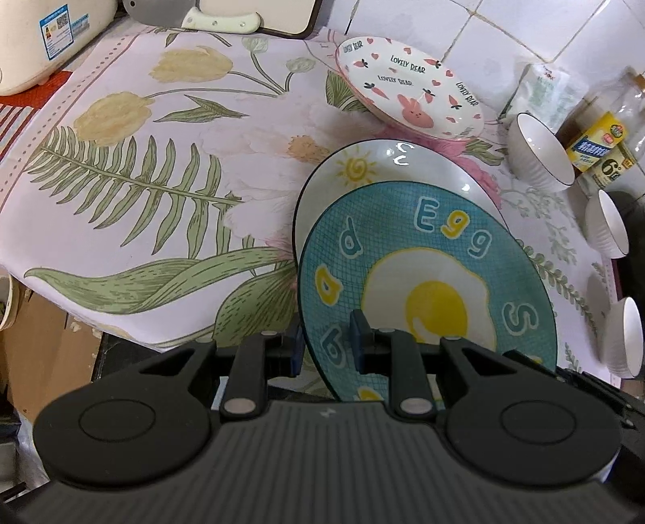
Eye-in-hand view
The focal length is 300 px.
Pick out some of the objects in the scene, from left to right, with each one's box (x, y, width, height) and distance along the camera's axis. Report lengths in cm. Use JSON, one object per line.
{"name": "cutting board", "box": [199, 0, 123, 39], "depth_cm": 31.4}
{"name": "white rabbit plate", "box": [335, 37, 149, 103], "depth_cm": 34.3}
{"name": "white plastic packet", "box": [498, 64, 90, 69], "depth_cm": 31.5}
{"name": "white bowl", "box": [508, 113, 66, 79], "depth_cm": 28.3}

